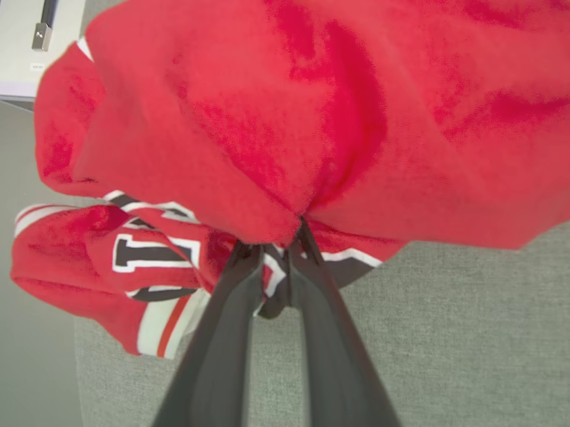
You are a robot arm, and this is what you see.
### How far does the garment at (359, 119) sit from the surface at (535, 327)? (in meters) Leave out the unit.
0.124

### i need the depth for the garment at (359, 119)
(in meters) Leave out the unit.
0.094

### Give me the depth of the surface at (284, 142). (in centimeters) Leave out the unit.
9.1

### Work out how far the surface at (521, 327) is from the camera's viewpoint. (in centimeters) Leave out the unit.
13.3

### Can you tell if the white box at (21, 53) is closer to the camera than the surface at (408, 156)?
No

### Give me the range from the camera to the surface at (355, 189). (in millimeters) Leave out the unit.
95

